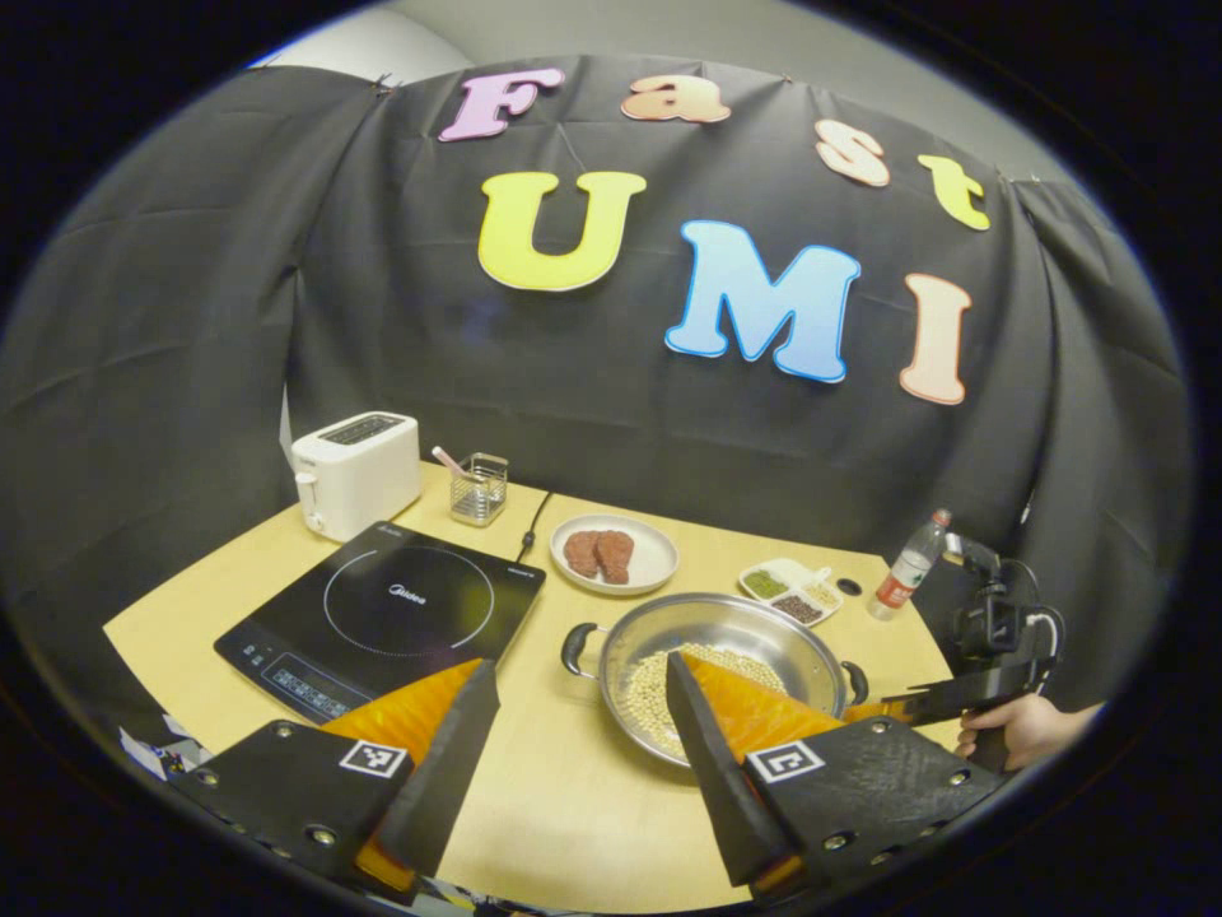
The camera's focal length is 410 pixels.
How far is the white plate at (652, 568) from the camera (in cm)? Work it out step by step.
Actual span ≈ 21.6 cm
Opposite edges: (551, 554), (677, 554)
Apparent span = 677 − 551 = 126 px
Distance = focal length × actual span / apparent span = 410 × 21.6 / 126 = 70.3 cm
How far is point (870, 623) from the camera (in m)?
0.536
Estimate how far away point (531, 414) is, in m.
0.850
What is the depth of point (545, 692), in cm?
38.8
